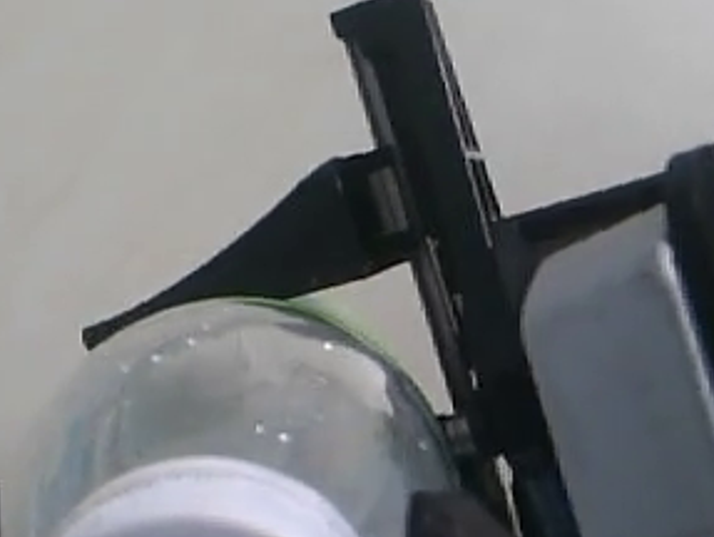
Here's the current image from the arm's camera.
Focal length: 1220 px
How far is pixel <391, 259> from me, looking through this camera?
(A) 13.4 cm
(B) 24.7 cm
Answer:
B
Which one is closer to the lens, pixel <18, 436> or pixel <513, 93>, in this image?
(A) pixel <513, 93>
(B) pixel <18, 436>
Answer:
B
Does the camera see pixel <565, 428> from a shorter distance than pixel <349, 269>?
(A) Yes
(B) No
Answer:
A
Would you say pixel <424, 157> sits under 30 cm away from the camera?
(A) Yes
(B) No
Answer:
A
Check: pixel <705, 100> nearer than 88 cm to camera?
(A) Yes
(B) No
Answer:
A
